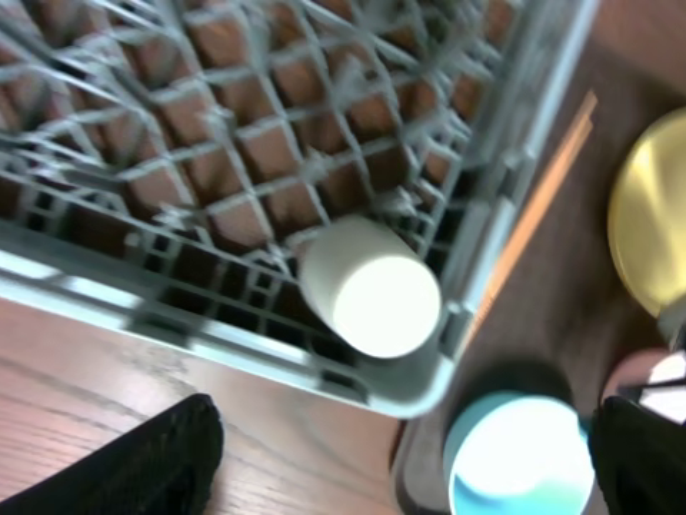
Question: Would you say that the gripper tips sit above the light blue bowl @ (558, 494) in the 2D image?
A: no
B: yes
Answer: B: yes

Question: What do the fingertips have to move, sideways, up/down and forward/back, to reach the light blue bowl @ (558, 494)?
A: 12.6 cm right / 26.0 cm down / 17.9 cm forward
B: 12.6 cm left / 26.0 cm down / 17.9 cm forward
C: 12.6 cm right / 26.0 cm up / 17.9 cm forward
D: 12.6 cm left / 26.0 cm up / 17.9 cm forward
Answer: A: 12.6 cm right / 26.0 cm down / 17.9 cm forward

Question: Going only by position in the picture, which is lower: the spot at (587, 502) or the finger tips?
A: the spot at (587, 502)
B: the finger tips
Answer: A: the spot at (587, 502)

